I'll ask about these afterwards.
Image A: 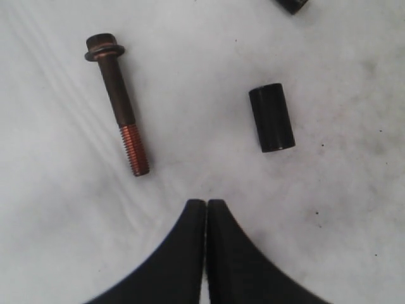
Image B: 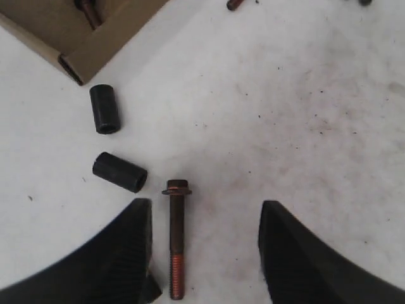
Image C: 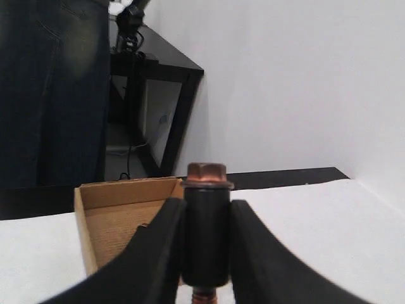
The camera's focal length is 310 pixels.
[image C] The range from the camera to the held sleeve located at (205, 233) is 4.2 in.
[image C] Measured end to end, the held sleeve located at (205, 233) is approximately 1.3 in.
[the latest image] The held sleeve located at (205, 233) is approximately 0.6 in in width.
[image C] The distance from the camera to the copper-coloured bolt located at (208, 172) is 4.4 in.
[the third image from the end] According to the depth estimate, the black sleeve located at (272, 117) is 6.3 in from the camera.
